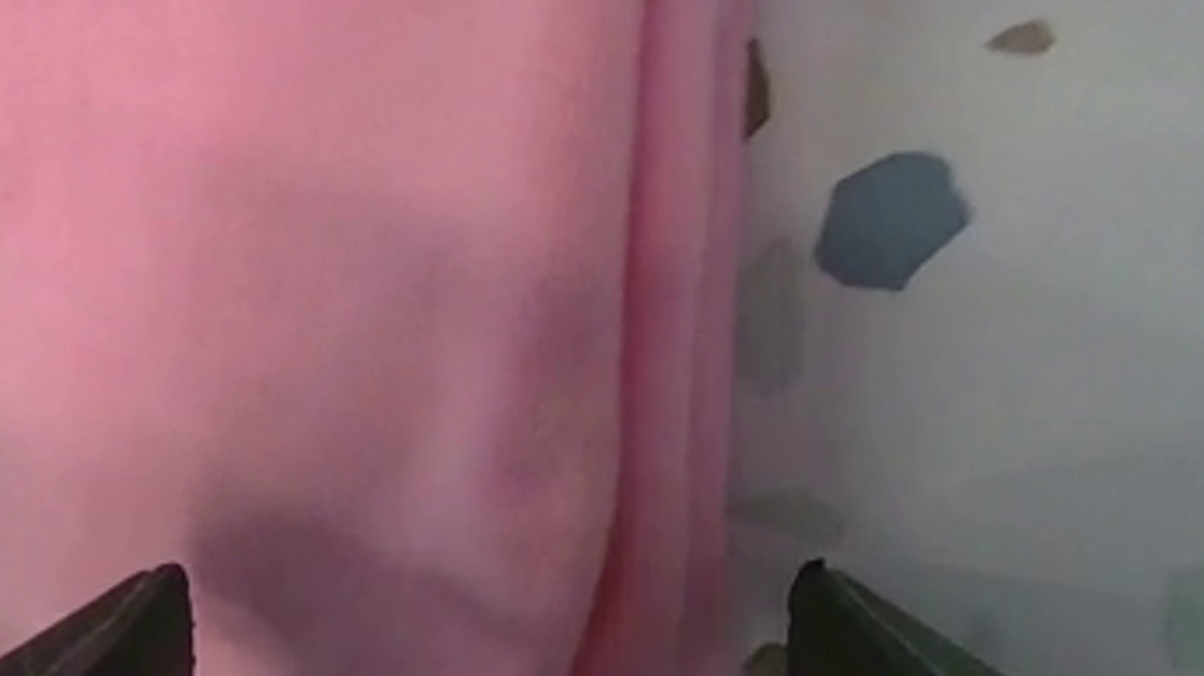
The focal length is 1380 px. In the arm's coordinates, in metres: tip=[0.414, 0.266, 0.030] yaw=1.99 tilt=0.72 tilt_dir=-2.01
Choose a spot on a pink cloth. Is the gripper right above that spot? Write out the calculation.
Pink cloth: at (47, 82)
Spot straight below the gripper: (487, 604)
Offset right in the image ≈ -0.049 m
Offset up in the image ≈ 0.054 m
Image right, in the arm's axes = (cos(yaw), sin(yaw)) = (cos(1.99), sin(1.99)) = (-0.407, 0.913)
Image up, in the arm's axes = (-sin(yaw), cos(yaw)) = (-0.913, -0.407)
Move = offset right × image right + offset up × image up = -0.049 × (-0.407, 0.913) + 0.054 × (-0.913, -0.407) = (-0.029, -0.067) m
Target = tip + move = (0.414, 0.266) + (-0.029, -0.067) = (0.385, 0.199) m
Distance to move = √((-0.029)² + (-0.067)²) = 0.073 m
Lined up (within 0.02 m)? 0.073 ≥ 0.02, so no
